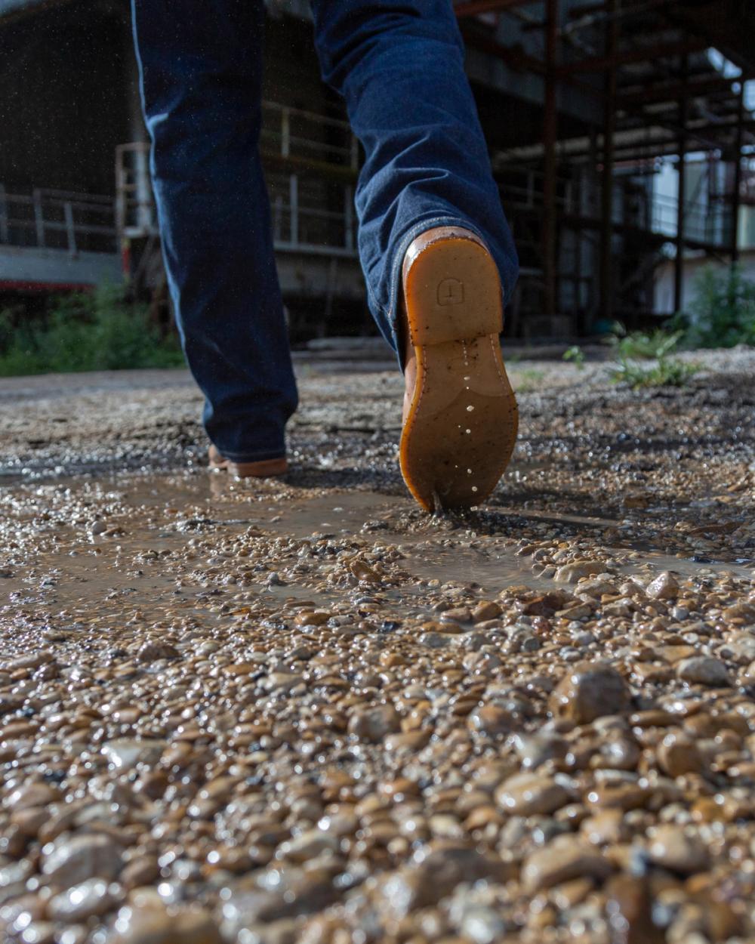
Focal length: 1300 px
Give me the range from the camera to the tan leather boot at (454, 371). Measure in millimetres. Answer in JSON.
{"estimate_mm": 1289}
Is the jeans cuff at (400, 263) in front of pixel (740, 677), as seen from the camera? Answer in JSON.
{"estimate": false}
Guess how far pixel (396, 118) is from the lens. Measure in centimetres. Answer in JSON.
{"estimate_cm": 140.5}
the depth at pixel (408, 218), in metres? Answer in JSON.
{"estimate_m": 1.321}
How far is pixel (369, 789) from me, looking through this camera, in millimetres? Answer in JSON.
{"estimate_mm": 866}
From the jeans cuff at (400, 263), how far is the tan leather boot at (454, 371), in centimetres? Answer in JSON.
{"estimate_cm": 12.2}
